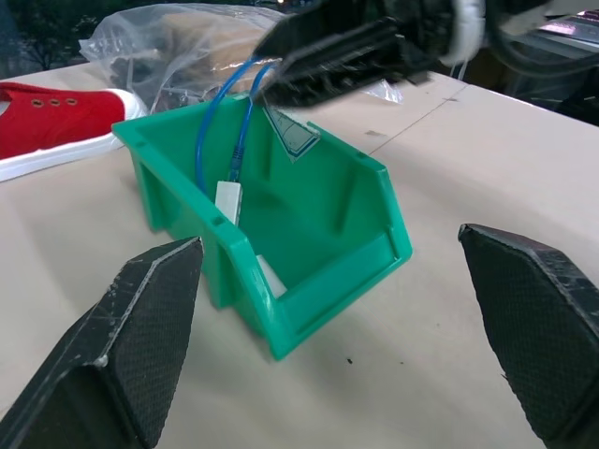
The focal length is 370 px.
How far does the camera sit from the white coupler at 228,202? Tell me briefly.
About 0.255 m from the camera.

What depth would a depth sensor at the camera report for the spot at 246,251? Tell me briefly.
Around 0.176 m.

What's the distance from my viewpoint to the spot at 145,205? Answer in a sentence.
The camera is 0.264 m from the spot at 145,205.

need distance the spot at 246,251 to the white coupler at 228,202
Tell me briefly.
Approximately 0.087 m.

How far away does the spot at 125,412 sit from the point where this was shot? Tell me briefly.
Around 0.060 m.

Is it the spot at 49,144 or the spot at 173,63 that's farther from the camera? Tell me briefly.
Looks like the spot at 173,63.

